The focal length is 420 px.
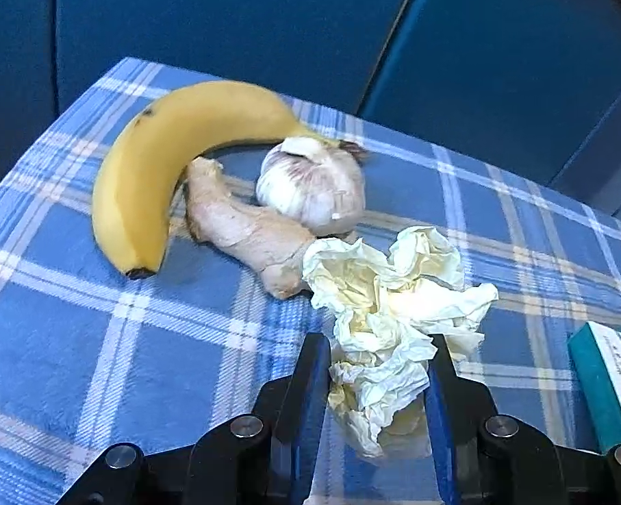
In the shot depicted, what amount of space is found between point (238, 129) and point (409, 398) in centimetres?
16.7

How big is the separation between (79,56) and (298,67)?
0.249 m

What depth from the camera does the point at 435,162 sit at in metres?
0.282

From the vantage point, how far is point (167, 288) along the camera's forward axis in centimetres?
17.2

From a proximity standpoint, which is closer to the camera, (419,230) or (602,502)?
(602,502)

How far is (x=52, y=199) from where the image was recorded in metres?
0.182

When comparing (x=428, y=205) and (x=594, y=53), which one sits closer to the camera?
(x=428, y=205)

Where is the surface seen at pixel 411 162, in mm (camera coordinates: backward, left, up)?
(-274, -67, 61)

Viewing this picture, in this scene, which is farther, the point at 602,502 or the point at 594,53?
the point at 594,53

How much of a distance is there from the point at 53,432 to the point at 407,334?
128 mm

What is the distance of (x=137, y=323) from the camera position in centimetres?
15.9

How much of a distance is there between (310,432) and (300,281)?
95 millimetres

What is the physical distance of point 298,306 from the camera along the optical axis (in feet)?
0.599

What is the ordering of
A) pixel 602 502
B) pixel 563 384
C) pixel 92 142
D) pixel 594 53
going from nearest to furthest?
pixel 602 502 → pixel 563 384 → pixel 92 142 → pixel 594 53

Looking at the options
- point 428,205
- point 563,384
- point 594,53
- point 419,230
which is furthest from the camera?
point 594,53

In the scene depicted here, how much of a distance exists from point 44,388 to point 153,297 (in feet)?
0.199

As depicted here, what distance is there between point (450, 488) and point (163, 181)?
164mm

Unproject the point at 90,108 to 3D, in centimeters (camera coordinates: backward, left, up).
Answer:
(-23.1, 14.3, 8.7)

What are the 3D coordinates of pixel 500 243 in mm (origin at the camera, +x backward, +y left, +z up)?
(-245, -118, 5)

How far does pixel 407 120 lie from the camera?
54.6cm

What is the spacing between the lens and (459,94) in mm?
522

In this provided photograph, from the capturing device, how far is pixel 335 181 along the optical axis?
0.636 feet

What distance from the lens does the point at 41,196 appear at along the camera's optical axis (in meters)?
0.180
